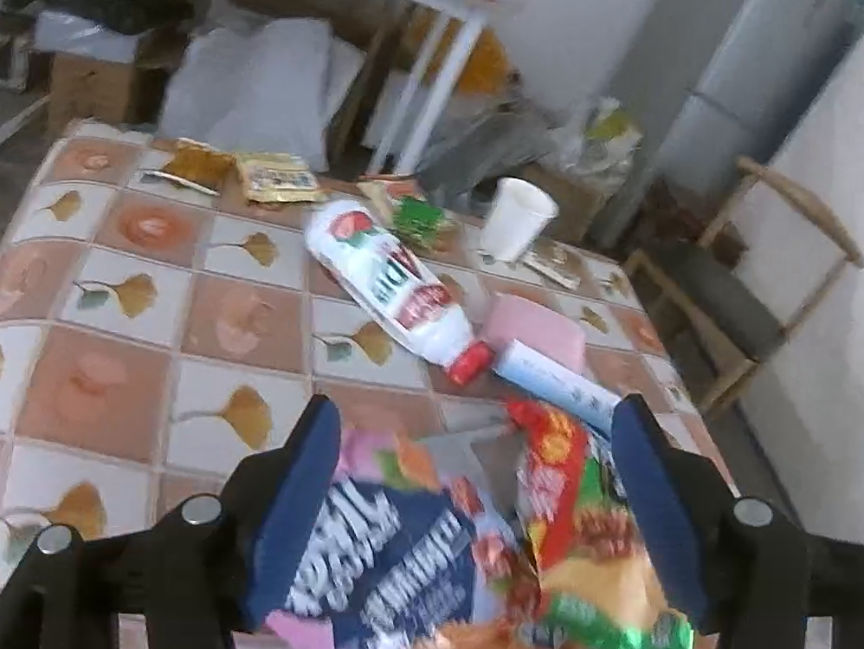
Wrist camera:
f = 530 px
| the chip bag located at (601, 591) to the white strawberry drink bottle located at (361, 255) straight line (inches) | 12.5 |
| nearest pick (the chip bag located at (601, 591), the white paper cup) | chip bag |
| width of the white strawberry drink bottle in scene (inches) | 2.3 |
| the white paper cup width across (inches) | 2.6 |
